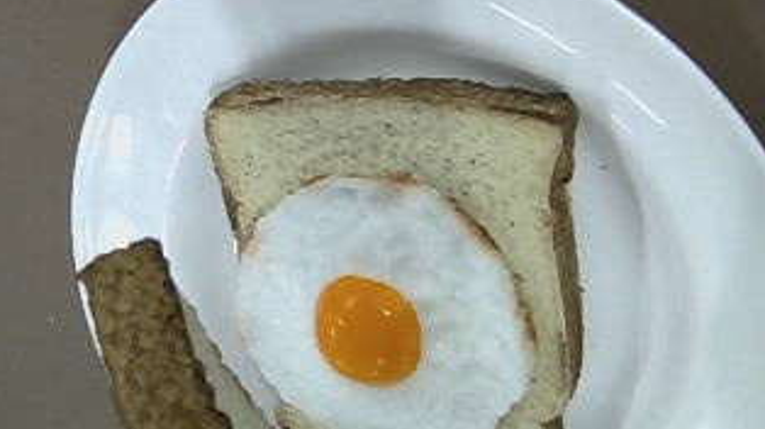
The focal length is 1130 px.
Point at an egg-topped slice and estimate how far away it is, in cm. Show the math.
Location: (381, 313)
Edge pixels: (239, 314), (525, 314)
Apparent size = 525 − 239 = 286 px
Actual size ≈ 9.0 cm
Depth = focal length × actual size ÷ apparent size = 1130 × 9.0 ÷ 286 = 35.6 cm
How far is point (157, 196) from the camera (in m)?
0.369
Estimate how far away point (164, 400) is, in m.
0.142
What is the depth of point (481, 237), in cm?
31.2
